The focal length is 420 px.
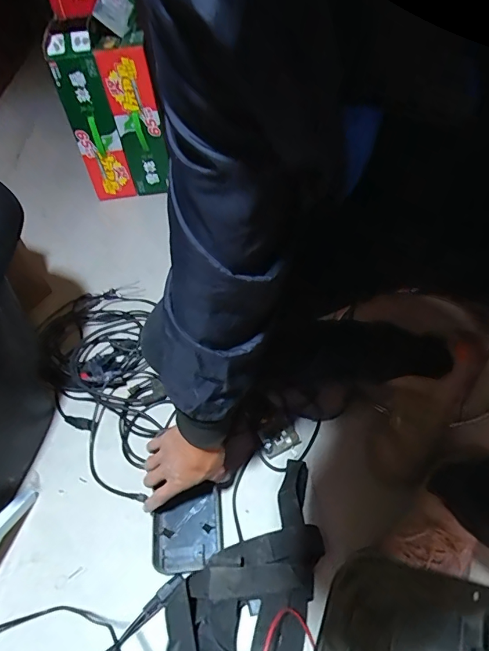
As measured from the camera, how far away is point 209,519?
25.69 inches

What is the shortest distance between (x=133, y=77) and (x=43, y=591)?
1.117 meters

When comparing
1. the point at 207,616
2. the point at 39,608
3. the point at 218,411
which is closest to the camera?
the point at 218,411

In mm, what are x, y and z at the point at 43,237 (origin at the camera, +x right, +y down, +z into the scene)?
(-563, -248, 1180)

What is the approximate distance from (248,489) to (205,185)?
54.5 centimetres

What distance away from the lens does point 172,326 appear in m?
0.428

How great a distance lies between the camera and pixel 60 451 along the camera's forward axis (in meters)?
0.761

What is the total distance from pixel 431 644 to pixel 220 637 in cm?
42.0

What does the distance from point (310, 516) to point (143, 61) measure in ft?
3.632

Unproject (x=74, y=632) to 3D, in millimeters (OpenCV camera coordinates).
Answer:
(-238, 429, 588)

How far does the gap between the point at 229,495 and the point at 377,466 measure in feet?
0.808

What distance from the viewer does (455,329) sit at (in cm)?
68.7

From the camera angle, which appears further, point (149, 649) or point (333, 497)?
point (333, 497)

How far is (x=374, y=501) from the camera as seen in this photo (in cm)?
64.6

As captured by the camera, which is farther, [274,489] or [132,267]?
[132,267]

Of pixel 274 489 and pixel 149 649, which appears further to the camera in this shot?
pixel 274 489

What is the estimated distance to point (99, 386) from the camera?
2.739 feet

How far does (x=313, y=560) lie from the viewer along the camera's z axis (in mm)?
589

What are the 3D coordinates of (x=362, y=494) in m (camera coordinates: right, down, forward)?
(0.185, 0.265, 0.663)

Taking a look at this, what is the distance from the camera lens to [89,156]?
1.223 meters

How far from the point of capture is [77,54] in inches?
40.45

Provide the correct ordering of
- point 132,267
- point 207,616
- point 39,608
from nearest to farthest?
point 207,616, point 39,608, point 132,267

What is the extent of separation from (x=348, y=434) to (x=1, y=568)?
58.7cm
